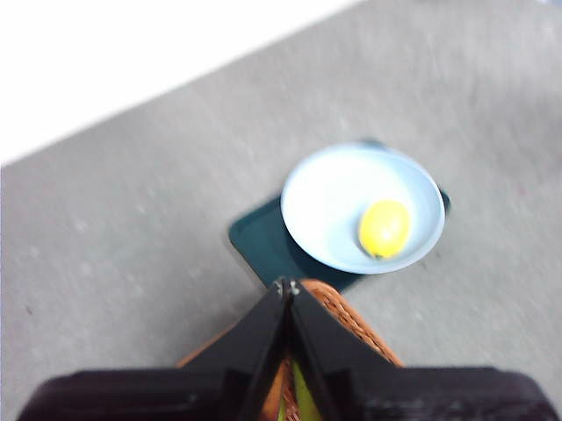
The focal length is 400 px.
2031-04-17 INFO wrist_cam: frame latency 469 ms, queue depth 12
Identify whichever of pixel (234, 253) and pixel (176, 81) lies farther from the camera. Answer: pixel (176, 81)
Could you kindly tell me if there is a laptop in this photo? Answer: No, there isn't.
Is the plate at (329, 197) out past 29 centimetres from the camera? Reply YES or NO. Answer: YES
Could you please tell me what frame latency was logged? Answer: 469 ms
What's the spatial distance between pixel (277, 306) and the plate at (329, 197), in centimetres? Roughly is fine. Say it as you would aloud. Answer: forty-five centimetres
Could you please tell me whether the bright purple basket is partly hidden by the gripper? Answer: The basket is partly hidden by the gripper, but it is actually orange-brown rather than purple.
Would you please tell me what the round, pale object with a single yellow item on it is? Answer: It is a shallow plate or dish.
